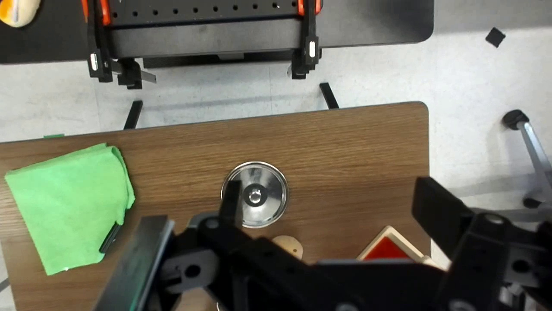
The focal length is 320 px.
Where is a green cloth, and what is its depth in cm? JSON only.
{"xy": [71, 190], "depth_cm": 43.5}
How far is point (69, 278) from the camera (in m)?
0.47
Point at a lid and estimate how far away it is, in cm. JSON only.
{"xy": [263, 201], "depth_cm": 46.2}
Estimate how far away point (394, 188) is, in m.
0.47
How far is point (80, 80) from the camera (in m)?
1.09
